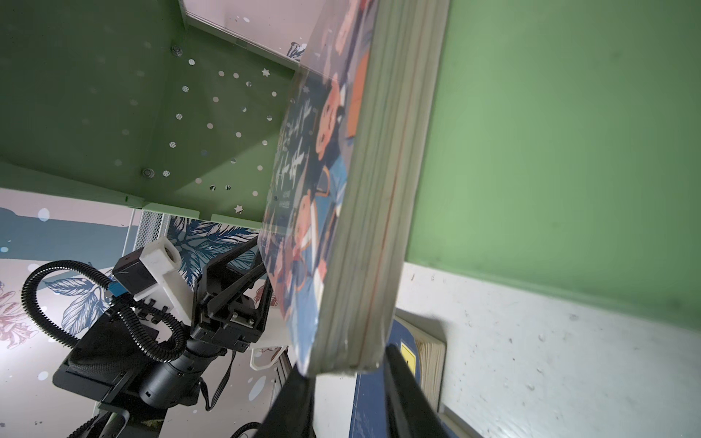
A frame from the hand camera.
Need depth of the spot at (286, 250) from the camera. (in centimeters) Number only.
13.2

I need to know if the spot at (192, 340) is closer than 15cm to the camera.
no

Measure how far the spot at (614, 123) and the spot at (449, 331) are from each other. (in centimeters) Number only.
20.4

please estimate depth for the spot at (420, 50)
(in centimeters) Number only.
7.7

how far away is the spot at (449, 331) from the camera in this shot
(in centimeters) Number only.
20.9

